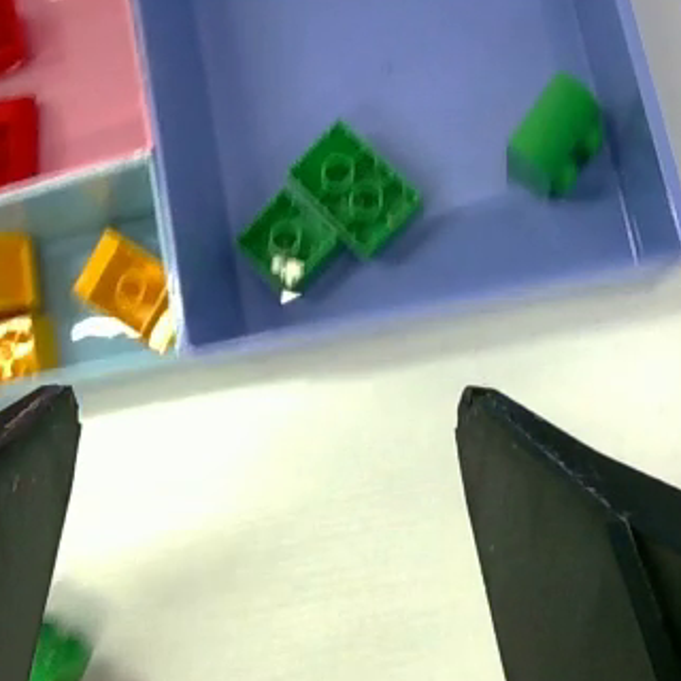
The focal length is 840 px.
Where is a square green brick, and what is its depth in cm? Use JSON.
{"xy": [286, 237], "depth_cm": 34.0}
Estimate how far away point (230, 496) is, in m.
0.354
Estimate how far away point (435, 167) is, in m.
0.341
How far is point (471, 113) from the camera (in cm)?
34.0
